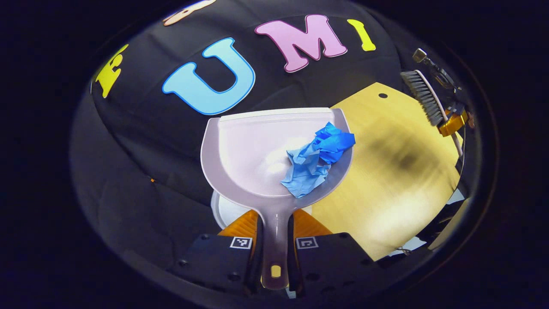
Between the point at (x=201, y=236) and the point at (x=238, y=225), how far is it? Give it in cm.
4.0 cm
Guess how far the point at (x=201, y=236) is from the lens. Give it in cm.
7.0 cm
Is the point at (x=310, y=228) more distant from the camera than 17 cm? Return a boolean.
False
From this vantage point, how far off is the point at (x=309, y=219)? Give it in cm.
11.4 cm
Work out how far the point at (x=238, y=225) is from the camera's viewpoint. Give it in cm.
10.5 cm
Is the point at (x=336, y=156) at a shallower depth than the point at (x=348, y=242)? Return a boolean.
False
